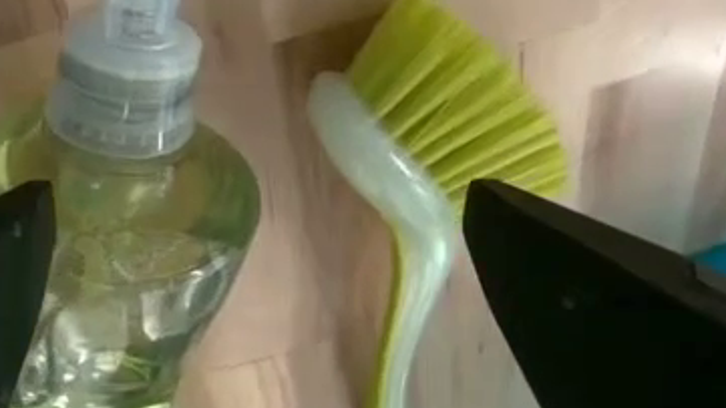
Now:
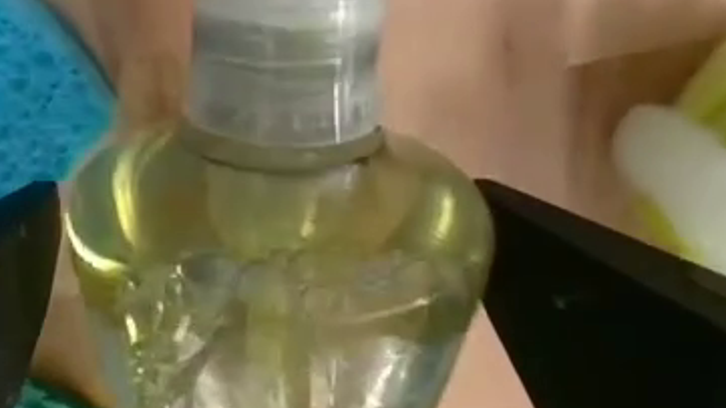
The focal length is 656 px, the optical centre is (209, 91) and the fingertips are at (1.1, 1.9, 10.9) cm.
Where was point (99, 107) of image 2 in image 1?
out of view
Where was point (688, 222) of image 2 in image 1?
[348, 162]
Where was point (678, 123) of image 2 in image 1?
[342, 88]
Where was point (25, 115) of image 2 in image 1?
out of view
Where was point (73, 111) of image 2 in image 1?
out of view
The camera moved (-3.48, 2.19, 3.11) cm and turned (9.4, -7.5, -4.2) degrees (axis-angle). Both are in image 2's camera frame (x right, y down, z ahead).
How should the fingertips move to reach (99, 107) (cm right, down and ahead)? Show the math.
Match in image 1: out of view, so can't triangulate
Estimated depth ≈ 11.5 cm
Right of the camera = (x − centre x) × depth / focal length = (99 − 209) × 11.5 / 656 = -1.9 cm
Down from the camera = (y − centre y) × depth / focal length = (107 − 91) × 11.5 / 656 = 0.3 cm
Offset = (right, down, depth) − fingertips = (-1.9, 0.3, 11.5) − (1.1, 1.9, 10.9) = (-3.0, -1.6, 0.6) cm
If I closed now, would that point be between the fingertips? maybe
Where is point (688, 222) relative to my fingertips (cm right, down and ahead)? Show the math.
Match in image 1: (348, 162)
Lens distortion: small
Without the rotation = (348, 162) rotated by (-9.4, 7.5, 4.2) degrees = (437, 293)
Disparity in x = 437 − 688 = -251 px
Pixels from centre = 437 − 209 = 228 px
Depth = (focal length × move right − pixels from centre × move ahead) / disparity = (656 × (-3.48) − 228 × 3.11) / (-251) = (-2282.88 − 709.08) / (-251) = -2991.96 / (-251) = 11.9 cm
Right of the camera = (x − centre x) × depth / focal length = (688 − 209) × 11.9 / 656 = 8.7 cm
Down from the camera = (y − centre y) × depth / focal length = (222 − 91) × 11.9 / 656 = 2.4 cm
Offset = (right, down, depth) − fingertips = (8.7, 2.4, 11.9) − (1.1, 1.9, 10.9) = (7.6, 0.5, 1.0) cm
If I closed now, would that point be between the fingertips? no
